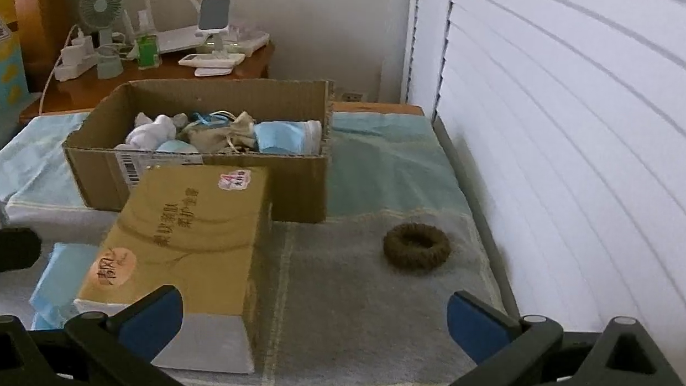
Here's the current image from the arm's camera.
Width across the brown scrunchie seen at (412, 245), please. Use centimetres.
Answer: 4.8 centimetres
